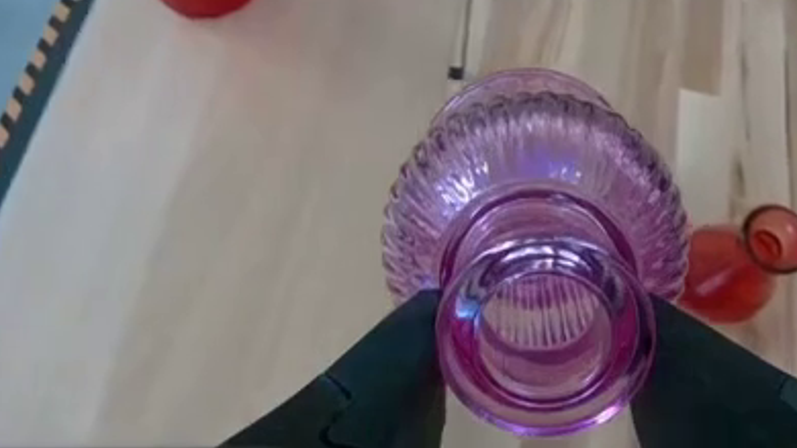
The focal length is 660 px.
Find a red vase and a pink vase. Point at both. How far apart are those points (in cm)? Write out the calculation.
Red vase: at (755, 252), depth ≈ 39.1 cm
Pink vase: at (532, 213), depth ≈ 10.3 cm
Difference in the image plane ≈ 15.5 cm
Depth difference = 39.1 - 10.3 = 28.8 cm
Straight-line distance = √(difference in the image plane² + depth difference²) = √(15.5² + 28.8²) = 32.7 cm
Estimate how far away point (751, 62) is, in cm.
56.0
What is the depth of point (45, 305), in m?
0.297
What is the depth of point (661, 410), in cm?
9.0
